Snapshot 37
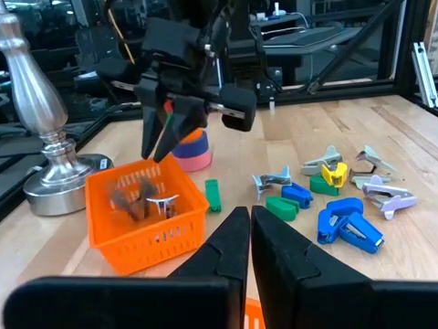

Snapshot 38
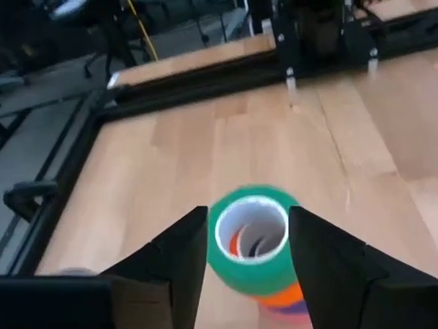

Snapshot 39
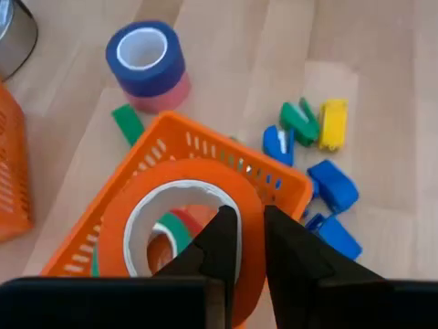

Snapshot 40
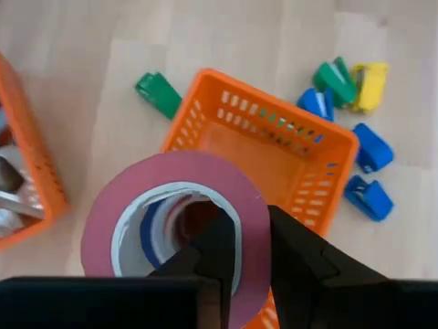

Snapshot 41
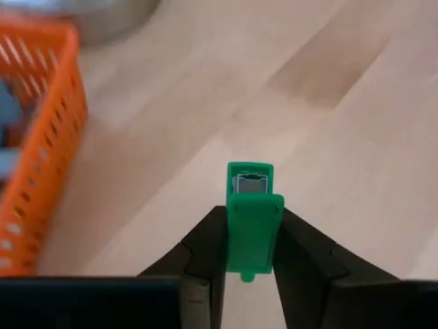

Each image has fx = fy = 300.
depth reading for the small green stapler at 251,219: 9.1 cm
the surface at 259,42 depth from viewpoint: 21.6 cm
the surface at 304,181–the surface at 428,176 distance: 8.1 cm
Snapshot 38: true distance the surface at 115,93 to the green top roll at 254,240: 41.3 cm
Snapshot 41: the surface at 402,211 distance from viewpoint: 17.7 cm
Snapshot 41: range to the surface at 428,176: 18.6 cm
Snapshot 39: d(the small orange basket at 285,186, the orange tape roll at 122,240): 11.0 cm
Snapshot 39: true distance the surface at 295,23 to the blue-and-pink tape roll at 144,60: 15.9 cm
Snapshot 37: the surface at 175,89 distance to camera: 32.2 cm
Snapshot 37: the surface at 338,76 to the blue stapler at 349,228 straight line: 56.1 cm
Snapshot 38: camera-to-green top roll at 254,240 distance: 17.7 cm
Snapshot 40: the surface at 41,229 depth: 17.1 cm
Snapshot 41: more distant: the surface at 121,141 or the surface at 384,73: The surface at 384,73
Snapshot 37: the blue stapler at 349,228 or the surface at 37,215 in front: The blue stapler at 349,228
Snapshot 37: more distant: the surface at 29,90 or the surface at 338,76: The surface at 338,76
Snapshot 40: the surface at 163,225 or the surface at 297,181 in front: The surface at 163,225
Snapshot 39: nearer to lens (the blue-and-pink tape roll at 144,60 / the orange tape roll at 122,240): The orange tape roll
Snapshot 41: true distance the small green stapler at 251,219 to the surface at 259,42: 16.6 cm
